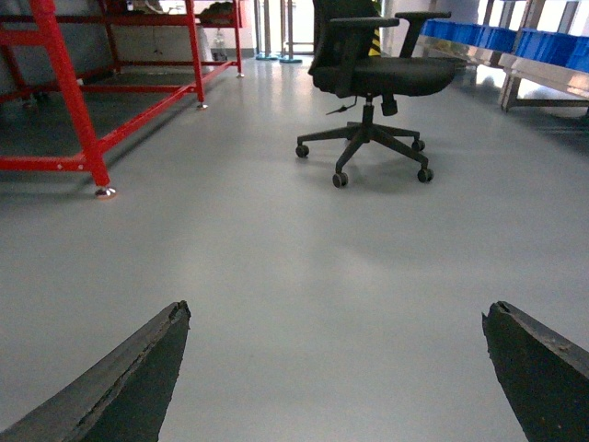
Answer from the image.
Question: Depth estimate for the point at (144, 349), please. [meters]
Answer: 0.08 m

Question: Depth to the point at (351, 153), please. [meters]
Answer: 1.59 m

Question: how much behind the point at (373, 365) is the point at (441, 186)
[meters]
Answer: 0.76 m

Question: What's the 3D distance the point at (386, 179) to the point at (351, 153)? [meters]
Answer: 0.19 m

